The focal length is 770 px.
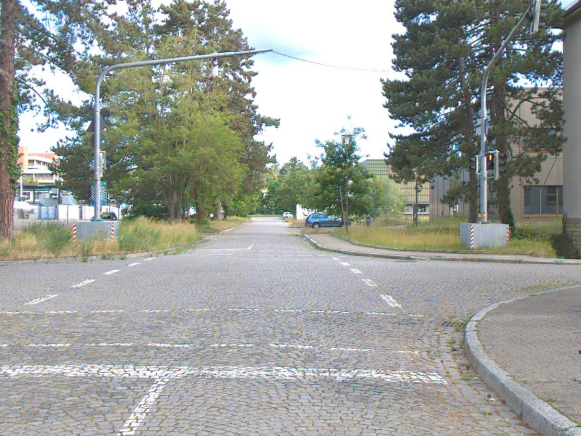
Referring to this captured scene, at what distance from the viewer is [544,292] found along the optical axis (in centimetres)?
1439

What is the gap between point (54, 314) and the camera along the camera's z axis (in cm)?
1165

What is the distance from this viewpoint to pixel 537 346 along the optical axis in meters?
8.64

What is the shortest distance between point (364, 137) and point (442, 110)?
34.7 feet

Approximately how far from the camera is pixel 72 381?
714cm

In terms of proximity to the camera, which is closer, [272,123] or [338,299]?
[338,299]

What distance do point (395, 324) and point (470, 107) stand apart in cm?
3750

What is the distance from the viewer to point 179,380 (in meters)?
7.36

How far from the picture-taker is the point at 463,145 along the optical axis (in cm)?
4028

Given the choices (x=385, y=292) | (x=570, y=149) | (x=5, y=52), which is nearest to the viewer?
(x=385, y=292)

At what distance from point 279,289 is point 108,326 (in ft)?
16.1

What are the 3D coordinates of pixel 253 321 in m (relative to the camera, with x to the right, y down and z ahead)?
(-0.52, 1.38, 10.87)

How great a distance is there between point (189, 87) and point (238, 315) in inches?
1849

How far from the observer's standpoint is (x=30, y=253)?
2441 cm

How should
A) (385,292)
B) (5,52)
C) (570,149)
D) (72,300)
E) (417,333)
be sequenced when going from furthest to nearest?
(570,149) > (5,52) > (385,292) > (72,300) > (417,333)

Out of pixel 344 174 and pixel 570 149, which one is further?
pixel 344 174

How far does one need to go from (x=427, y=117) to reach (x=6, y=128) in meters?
22.5

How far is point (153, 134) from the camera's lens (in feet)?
196

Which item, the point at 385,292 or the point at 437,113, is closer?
the point at 385,292

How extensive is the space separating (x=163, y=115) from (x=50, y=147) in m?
10.4

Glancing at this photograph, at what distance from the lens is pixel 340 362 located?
824 cm

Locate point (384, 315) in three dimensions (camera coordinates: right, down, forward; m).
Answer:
(1.44, 1.41, 11.83)

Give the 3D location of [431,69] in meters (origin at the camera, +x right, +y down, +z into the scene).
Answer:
(7.90, -7.94, 43.32)
